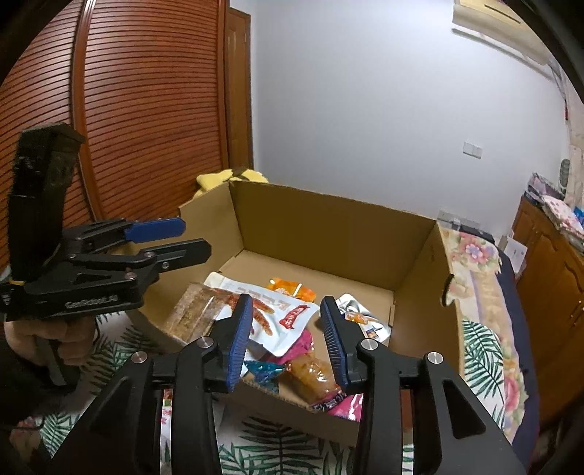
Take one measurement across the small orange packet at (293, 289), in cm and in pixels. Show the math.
Actual span ~ 6.5 cm
Endpoints: (269, 281), (315, 296)
Apparent span = sqrt((315 - 269)**2 + (296 - 281)**2) = 48 px
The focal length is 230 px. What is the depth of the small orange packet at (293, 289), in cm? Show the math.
Depth = focal length * actual span / apparent span = 230 * 6.5 / 48 = 31.1 cm
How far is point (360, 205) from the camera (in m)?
0.266
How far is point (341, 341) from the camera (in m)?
0.084
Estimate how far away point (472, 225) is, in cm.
142.7
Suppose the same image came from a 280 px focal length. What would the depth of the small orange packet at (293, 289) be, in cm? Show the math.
Depth = focal length * actual span / apparent span = 280 * 6.5 / 48 = 37.9 cm
